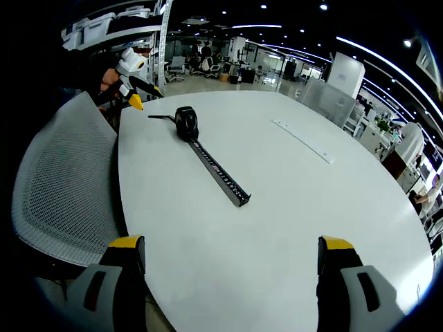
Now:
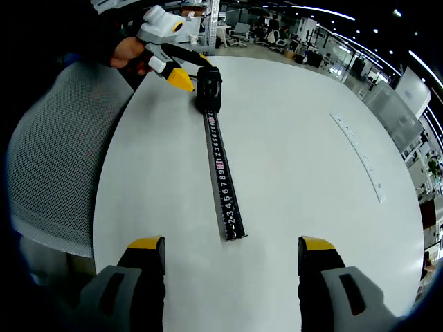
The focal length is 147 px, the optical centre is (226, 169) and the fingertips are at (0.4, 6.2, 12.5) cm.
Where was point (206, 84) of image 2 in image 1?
[188, 120]
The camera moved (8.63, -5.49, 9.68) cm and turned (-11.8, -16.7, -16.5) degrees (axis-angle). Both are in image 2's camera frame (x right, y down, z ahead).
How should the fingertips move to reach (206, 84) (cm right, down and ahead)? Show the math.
Match in image 1: (188, 120)
Lens distortion: large, but it mostly cancels out here
With the camera's turn undone = (188, 120) rotated by (11.8, 16.7, 16.5) degrees = (251, 81)
Disparity in x = 251 − 206 = 45 px
Pixels from centre = 251 − 226 = 25 px
Depth = (focal length × move right − pixels from centre × move ahead) ÷ disparity = (147 × 8.63 − 25 × 9.68) ÷ 45 = (1268.61 − 242) ÷ 45 = 1026.61 ÷ 45 = 22.8 cm
Right of the camera ≈ -3.6 cm
Down from the camera ≈ -15.1 cm
From the fingertips = (right, down, depth) − fingertips = (-3.6, -15.1, 22.8) − (0.4, 6.2, 12.5) = (-4.0, -21.3, 10.3) cm
Between the fingers? no
